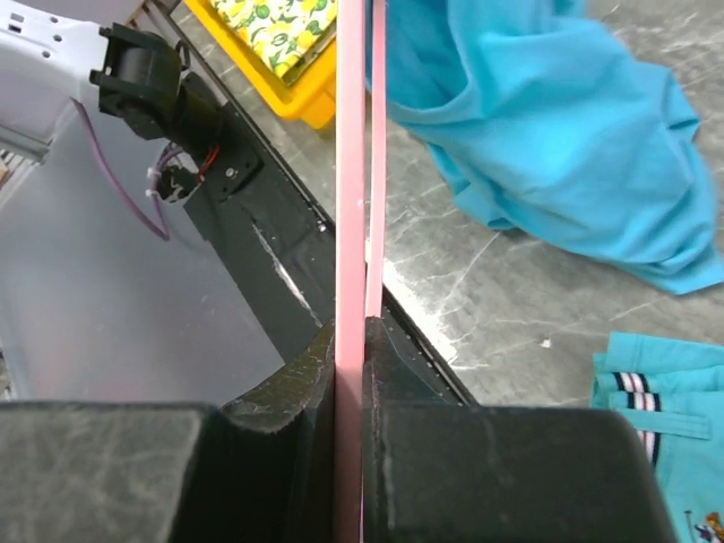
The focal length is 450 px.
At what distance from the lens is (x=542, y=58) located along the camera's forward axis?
23.8 centimetres

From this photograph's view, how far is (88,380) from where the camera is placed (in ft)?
1.837

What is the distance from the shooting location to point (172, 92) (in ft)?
1.457

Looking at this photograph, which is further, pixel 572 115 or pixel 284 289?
pixel 284 289

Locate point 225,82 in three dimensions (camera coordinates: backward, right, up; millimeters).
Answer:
(-567, -186, 241)

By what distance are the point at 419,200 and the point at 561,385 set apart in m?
0.201

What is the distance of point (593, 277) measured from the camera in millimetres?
345

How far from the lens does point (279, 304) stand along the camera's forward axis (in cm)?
45.9

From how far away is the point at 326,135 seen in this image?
0.482 m

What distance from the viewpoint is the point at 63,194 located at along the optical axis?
2.186 ft

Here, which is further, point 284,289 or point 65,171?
point 65,171

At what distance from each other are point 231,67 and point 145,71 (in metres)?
0.168

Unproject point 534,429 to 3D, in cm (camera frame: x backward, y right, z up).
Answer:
(-3.2, 1.2, -1.2)

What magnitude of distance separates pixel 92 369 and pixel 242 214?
0.951ft

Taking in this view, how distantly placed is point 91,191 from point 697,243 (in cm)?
72.1

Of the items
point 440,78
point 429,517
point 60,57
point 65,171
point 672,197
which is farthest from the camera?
point 65,171

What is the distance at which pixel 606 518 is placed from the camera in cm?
2.8

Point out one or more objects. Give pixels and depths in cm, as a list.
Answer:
- teal striped garment [668, 419]: 27.3 cm
